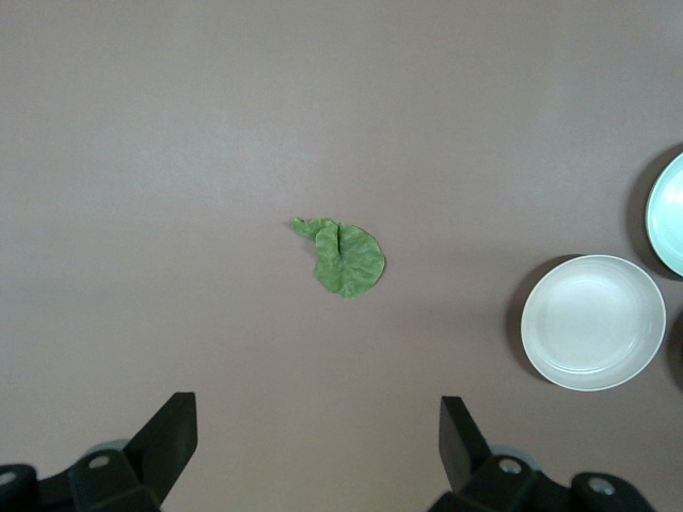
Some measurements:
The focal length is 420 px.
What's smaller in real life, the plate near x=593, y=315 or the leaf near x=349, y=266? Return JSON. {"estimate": "leaf"}
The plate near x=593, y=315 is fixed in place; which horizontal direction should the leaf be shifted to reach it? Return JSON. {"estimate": "right"}
